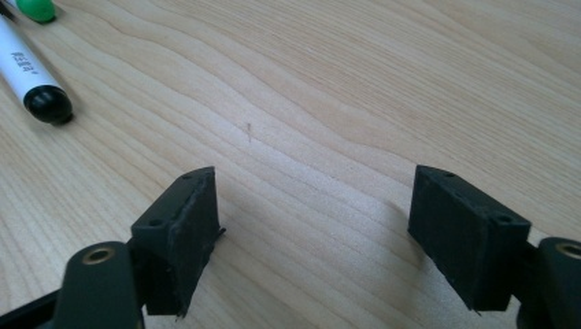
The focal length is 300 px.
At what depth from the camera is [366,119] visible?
0.130m

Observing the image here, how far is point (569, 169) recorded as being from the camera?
118 mm

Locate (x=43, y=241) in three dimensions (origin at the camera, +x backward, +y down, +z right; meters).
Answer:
(-0.103, 0.027, -0.086)

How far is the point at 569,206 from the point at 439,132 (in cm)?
5.3

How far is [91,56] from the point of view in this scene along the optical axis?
0.490ft

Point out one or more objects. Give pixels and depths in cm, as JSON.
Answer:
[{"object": "black cap", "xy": [48, 106], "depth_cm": 11.9}]

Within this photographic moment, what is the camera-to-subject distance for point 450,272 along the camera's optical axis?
0.072 m

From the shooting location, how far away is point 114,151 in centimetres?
12.1

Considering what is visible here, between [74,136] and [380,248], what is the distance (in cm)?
13.1

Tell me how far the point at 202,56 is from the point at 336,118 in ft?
0.247

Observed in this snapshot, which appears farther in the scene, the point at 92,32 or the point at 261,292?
the point at 92,32

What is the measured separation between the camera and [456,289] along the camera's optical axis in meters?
0.069

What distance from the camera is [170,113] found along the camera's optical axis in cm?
13.1

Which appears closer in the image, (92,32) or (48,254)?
(48,254)

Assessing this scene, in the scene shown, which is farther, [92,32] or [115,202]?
[92,32]

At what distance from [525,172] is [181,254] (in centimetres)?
13.0

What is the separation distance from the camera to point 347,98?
136 millimetres

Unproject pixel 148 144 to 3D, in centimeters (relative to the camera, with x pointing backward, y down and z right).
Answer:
(-12.3, -0.8, -5.9)
